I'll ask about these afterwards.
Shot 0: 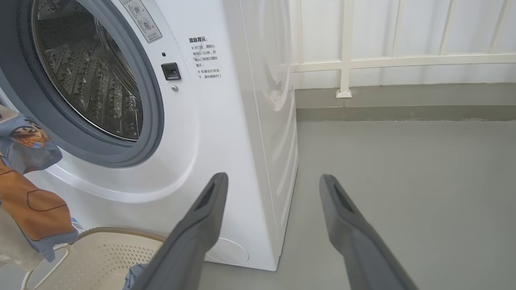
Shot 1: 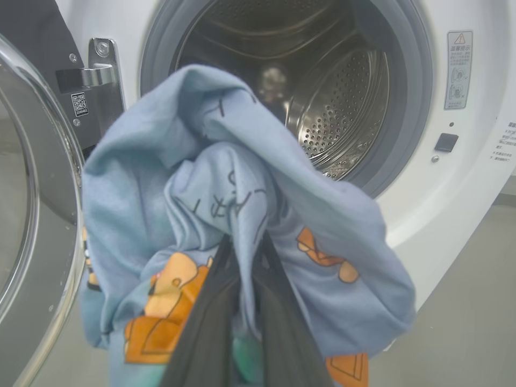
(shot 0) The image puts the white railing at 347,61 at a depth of 0.98 metres.
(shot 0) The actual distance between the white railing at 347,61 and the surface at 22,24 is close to 1.00 metres.
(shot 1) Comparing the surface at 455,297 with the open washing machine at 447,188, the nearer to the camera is the open washing machine at 447,188.
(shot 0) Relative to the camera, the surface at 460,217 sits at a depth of 0.55 metres.
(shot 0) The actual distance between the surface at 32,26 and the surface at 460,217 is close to 1.02 metres.
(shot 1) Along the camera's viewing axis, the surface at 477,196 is 0.35 metres out.
